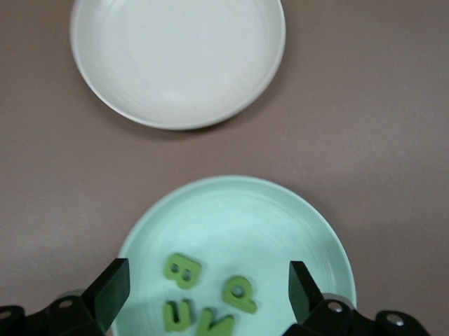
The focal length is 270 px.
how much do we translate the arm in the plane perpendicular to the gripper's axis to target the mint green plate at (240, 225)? right by 0.9 inches and up by 0.2 inches
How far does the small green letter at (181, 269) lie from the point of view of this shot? 9.2 inches
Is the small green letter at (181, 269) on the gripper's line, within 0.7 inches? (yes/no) no
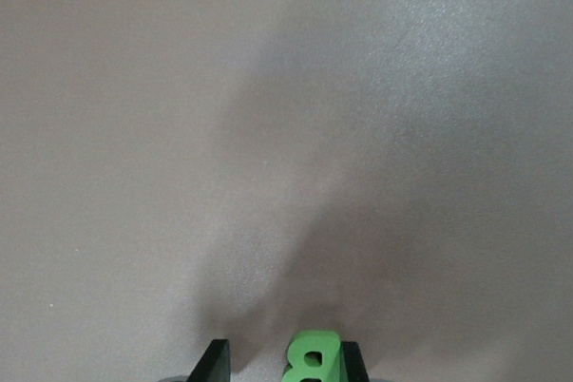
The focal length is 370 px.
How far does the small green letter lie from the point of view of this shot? 6.2 inches
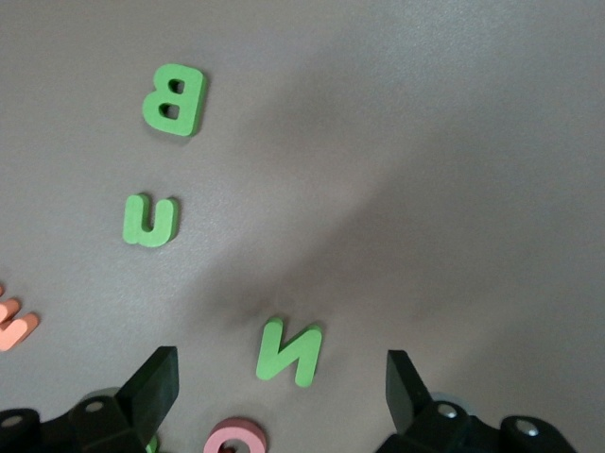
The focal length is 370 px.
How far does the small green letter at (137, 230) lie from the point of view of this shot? 7.0 inches
